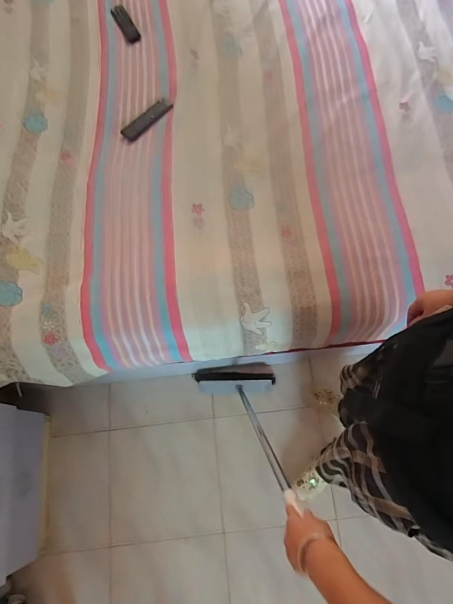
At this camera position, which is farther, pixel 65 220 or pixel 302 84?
pixel 302 84

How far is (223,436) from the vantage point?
1.218 meters

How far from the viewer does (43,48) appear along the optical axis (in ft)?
4.340

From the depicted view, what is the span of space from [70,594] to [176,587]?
0.357 m

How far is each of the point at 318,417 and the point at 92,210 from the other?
1.027 metres

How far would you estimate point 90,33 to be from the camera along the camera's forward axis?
1367 millimetres

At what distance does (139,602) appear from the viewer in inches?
40.47

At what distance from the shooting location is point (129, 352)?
3.106 ft

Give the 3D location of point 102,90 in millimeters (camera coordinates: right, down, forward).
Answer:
(-407, -684, 1276)

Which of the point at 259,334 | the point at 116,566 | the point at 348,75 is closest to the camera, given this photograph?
the point at 259,334

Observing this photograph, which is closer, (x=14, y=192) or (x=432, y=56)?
(x=14, y=192)

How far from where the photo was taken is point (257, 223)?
1.036 m

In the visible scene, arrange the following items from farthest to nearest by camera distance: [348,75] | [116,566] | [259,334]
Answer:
[348,75]
[116,566]
[259,334]

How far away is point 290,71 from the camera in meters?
1.251

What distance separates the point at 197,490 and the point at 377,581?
72.7 centimetres

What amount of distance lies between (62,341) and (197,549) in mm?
829

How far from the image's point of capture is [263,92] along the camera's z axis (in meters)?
1.216

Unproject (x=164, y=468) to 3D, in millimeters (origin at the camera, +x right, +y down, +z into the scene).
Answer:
(-222, 609, 1180)

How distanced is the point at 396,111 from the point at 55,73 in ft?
3.641

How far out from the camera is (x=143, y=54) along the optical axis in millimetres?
1299

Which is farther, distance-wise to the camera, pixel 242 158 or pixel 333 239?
pixel 242 158

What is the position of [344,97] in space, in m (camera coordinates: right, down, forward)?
(0.377, -0.627, 1.165)

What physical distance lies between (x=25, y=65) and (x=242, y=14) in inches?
29.63
